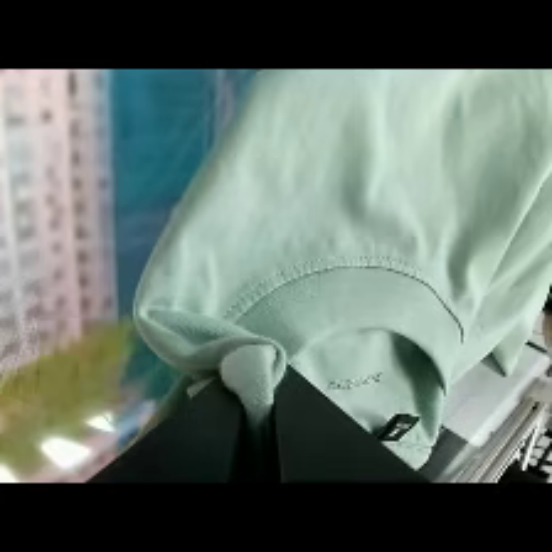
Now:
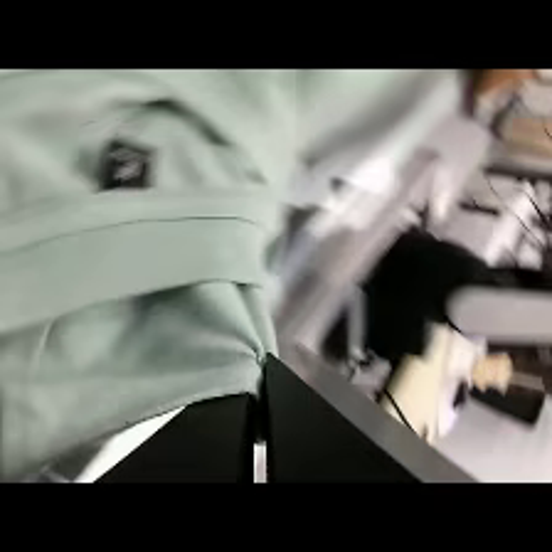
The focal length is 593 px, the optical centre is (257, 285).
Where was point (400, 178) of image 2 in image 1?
[515, 423]
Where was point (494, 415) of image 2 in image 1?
out of view
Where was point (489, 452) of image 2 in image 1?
out of view
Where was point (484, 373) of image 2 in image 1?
out of view
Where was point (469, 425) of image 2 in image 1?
out of view
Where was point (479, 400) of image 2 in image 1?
out of view
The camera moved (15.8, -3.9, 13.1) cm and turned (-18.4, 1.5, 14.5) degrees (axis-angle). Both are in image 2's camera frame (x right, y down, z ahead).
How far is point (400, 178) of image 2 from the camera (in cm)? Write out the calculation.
Same point in image 1: (515, 423)
Lens distortion: small
Corrected for the turn = (515, 423) rotated by (18.4, -1.5, -14.5) degrees = (497, 166)
Shift in x = 497 - 400 = 97 px
Pixels from centre = 497 - 257 = 240 px
Depth = (focal length * move right - pixels from centre * move ahead) / shift = (593 * 15.8 - 240 * 13.1) / 97 = (9369.4 - 3144) / 97 = 6225.4 / 97 = 64.2 cm
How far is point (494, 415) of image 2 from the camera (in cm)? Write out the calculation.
Same point in image 1: out of view, so can't triangulate
Depth ≈ 247.0 cm
